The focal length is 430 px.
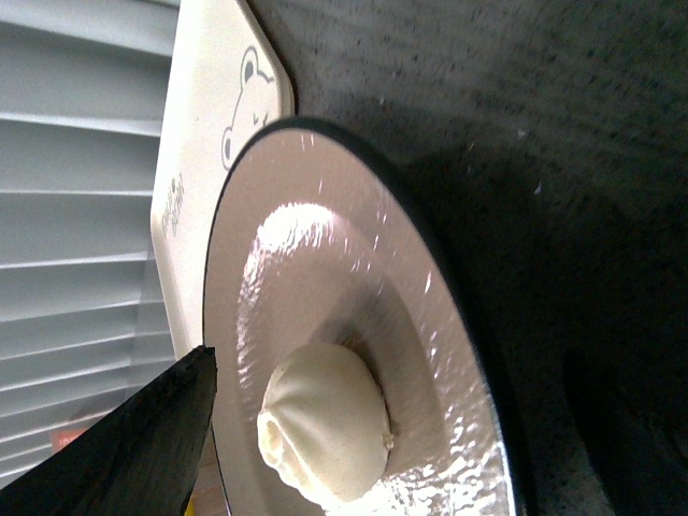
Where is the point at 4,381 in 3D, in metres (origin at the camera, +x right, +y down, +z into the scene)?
(-0.693, 0.241, 0.866)

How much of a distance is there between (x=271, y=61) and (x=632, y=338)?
229mm

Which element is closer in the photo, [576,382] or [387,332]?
[576,382]

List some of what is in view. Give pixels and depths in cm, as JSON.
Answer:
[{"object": "plate", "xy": [313, 259], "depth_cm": 18.8}, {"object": "bun", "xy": [324, 435], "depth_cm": 14.1}]

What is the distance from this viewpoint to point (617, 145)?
0.11 meters

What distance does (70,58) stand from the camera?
46.9 cm

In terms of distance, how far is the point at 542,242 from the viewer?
127mm

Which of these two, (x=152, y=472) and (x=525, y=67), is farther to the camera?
(x=525, y=67)

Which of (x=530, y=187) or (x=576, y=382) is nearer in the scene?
(x=576, y=382)

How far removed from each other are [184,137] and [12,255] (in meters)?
0.37

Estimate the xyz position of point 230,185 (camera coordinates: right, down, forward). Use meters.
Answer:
(-0.054, -0.037, 0.205)

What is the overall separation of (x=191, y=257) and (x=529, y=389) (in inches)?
16.11

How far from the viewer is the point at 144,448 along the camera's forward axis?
0.07 m

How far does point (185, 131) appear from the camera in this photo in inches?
18.09

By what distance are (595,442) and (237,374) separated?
203 millimetres

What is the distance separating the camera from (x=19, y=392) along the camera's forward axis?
0.93m

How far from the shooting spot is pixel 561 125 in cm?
12.1

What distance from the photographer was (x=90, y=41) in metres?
0.46
